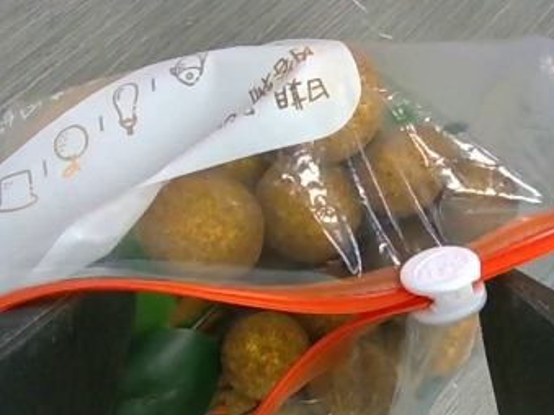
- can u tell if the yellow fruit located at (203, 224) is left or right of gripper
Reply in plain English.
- Relative to my fingers, the yellow fruit located at (203, 224) is on my left.
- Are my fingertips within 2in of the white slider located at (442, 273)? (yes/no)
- yes
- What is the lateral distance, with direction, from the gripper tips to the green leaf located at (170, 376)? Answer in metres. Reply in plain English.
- Relative to the jaws, the side-to-side position of the green leaf located at (170, 376) is 0.028m to the left.
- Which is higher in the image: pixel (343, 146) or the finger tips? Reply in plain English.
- Pixel (343, 146) is higher in the image.
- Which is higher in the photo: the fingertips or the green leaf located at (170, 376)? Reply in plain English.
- In the photo, the fingertips appear higher than the green leaf located at (170, 376).
